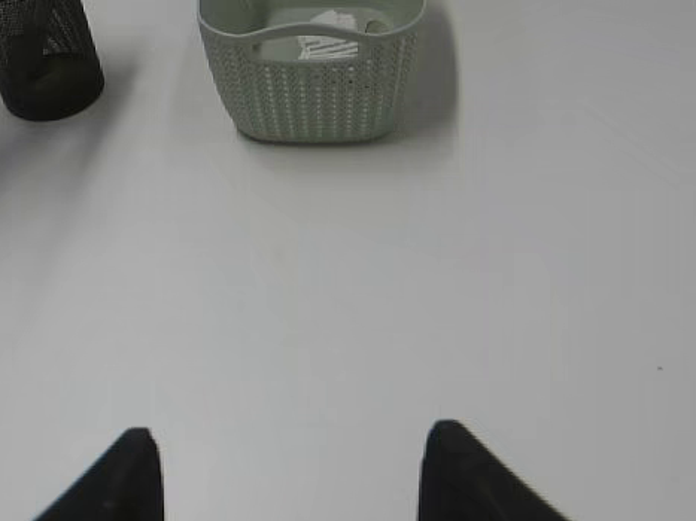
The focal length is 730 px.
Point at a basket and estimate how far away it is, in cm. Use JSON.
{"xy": [300, 81], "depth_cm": 46.9}
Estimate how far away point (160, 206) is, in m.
0.492
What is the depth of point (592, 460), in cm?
36.7
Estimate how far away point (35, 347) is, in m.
0.426
